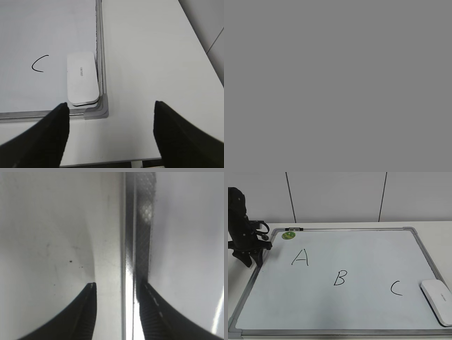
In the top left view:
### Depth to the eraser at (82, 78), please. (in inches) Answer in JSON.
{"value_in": 14.0}

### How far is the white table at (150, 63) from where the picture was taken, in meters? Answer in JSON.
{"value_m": 0.421}

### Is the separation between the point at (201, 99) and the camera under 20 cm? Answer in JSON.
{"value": false}

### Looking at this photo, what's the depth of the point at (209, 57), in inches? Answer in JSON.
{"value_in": 18.3}

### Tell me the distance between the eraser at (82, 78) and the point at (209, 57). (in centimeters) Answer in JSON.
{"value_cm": 34.7}

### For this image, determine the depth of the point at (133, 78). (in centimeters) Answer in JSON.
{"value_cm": 39.2}

